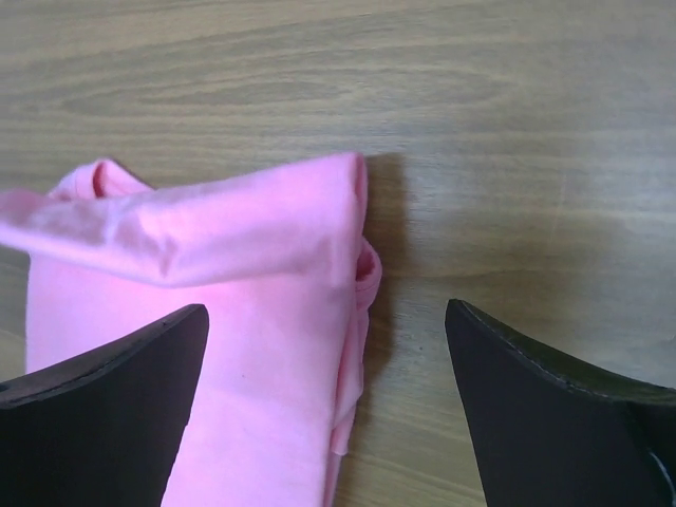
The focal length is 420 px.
1. Report the depth value at pixel (397, 117). Report lengths in centimeters. Tell me briefly.
Around 17.7 centimeters.
2. Straight-line distance, pixel (190, 75) to pixel (152, 453) (centimeters)? Tell me briefly.
Roughly 19.1 centimeters in a straight line.
3. I'd like the distance from the camera to pixel (438, 456). Report lengths in centimeters. Answer in a sentence.
It's 19.4 centimeters away.
4. Tell me the distance from the camera to pixel (116, 225). Report lengths in centimeters. Tell me briefly.
About 21.0 centimeters from the camera.
